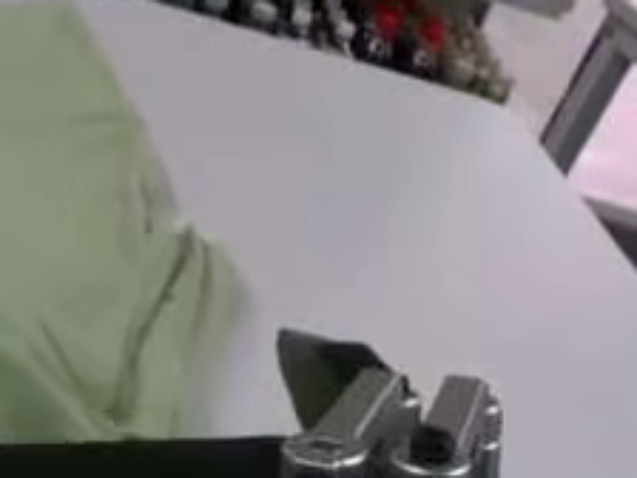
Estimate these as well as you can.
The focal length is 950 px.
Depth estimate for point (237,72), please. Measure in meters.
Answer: Roughly 0.623 m
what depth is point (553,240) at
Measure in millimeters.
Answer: Roughly 585 mm
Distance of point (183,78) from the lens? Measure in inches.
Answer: Roughly 22.8 in
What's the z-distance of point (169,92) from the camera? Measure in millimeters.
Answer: Roughly 555 mm
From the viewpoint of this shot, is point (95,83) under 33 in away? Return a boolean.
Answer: True
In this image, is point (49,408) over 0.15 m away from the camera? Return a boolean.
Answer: True
